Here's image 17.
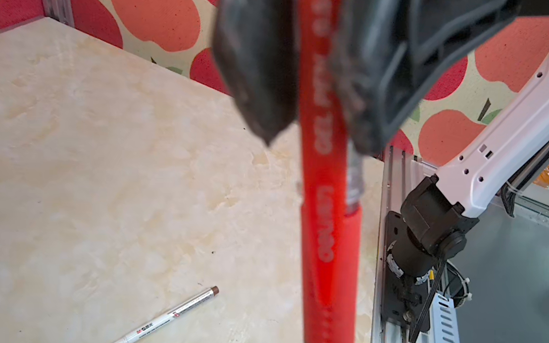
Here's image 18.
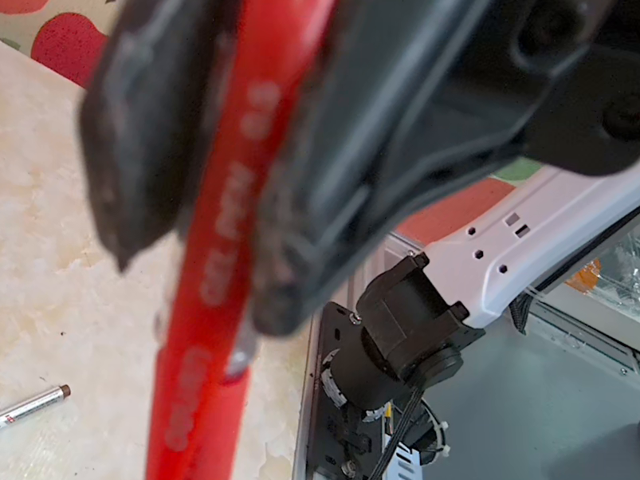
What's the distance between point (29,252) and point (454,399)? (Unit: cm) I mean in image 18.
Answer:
~47.2 centimetres.
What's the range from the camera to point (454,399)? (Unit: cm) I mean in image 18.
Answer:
~63.8 centimetres.
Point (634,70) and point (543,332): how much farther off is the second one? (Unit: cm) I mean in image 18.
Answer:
~74.4 centimetres.
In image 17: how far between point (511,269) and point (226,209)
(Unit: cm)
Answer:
~50.7 centimetres.
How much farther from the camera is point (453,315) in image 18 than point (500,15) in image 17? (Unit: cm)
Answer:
36.9 centimetres.
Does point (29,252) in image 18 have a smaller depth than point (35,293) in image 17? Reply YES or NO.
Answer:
NO.
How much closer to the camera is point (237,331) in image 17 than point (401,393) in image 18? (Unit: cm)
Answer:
13.5 centimetres.
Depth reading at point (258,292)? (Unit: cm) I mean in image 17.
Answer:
~41.7 centimetres.
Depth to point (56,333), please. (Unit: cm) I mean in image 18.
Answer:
~39.9 centimetres.
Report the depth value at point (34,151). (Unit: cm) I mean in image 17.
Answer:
~50.1 centimetres.
